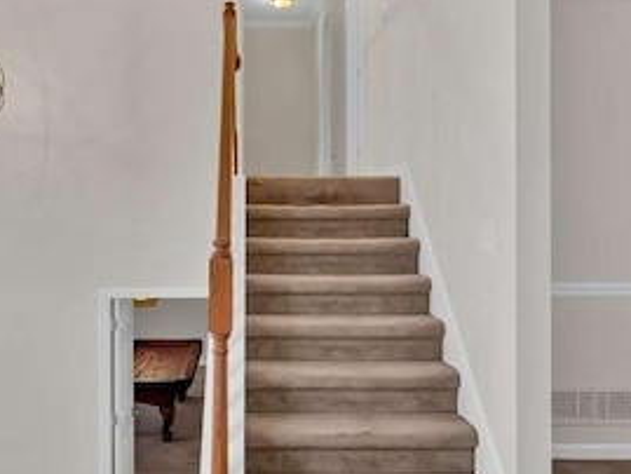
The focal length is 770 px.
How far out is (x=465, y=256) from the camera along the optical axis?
11.3ft

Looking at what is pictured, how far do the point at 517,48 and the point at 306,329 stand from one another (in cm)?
157

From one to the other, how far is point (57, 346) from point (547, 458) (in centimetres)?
361

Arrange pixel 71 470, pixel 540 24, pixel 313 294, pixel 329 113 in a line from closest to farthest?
pixel 540 24, pixel 313 294, pixel 71 470, pixel 329 113

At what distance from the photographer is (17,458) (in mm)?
5222

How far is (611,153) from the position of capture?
400cm

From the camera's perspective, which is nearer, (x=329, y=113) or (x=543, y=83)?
(x=543, y=83)

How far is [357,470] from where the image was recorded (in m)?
3.11

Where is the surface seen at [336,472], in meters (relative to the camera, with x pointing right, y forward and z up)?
(0.08, 3.10, -0.94)

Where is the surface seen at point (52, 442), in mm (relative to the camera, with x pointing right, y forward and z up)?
(-1846, 5247, -1440)

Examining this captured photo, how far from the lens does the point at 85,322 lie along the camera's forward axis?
208 inches

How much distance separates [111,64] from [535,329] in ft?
12.0

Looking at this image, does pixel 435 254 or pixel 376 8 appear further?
pixel 376 8

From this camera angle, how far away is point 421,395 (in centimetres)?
343

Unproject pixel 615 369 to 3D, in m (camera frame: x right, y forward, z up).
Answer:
(1.49, 4.02, -0.67)

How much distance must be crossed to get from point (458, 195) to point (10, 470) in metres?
3.71

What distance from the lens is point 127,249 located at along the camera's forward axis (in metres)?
5.33

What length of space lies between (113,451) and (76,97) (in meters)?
2.52

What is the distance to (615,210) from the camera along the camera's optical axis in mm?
4029

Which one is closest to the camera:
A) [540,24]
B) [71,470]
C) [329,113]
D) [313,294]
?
[540,24]

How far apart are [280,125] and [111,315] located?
3.69 m

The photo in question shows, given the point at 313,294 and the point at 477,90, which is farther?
the point at 313,294

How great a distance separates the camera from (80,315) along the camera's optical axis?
529 centimetres
